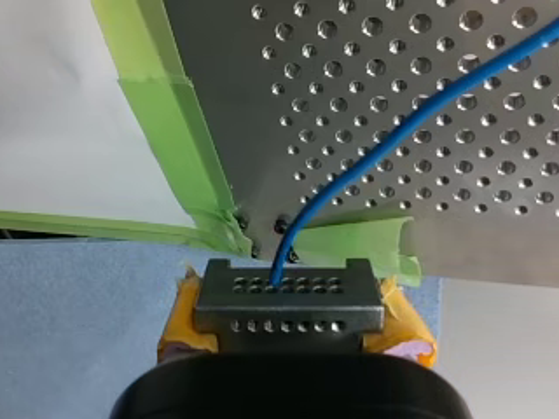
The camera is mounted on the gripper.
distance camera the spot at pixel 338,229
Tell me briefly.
I'd say 13.2 inches.

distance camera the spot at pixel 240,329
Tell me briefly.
I'd say 4.5 inches.

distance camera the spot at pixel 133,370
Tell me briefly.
I'd say 20.7 inches.

